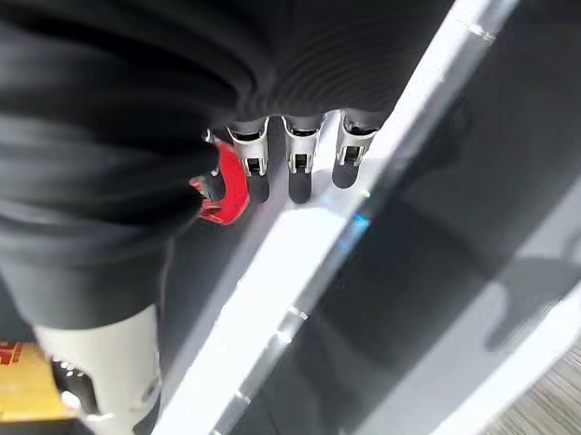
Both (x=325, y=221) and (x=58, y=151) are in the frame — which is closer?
(x=58, y=151)

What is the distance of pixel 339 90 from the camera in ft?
0.255

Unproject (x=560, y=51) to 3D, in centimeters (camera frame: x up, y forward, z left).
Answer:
(10.1, 18.9, -16.4)

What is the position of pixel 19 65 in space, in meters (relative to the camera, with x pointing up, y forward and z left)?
(0.019, 0.037, 0.035)

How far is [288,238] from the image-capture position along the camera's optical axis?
147mm

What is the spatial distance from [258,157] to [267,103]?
2.13 inches

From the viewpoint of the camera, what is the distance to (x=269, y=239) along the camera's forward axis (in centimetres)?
15.1

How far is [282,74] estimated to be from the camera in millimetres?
65

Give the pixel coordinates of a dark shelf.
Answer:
(402, 283)

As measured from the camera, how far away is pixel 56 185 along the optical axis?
45 mm

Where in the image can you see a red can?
(229,191)

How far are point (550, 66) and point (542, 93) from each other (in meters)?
0.021

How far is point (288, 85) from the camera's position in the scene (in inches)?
2.73

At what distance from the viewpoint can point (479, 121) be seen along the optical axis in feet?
0.715

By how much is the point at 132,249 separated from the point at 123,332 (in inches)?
0.79

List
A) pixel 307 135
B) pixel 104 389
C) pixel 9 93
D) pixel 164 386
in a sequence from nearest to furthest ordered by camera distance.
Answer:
pixel 9 93, pixel 104 389, pixel 307 135, pixel 164 386

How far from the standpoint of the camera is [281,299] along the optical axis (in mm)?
151

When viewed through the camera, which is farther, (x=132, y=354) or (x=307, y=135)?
(x=307, y=135)

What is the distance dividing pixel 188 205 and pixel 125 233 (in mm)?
14
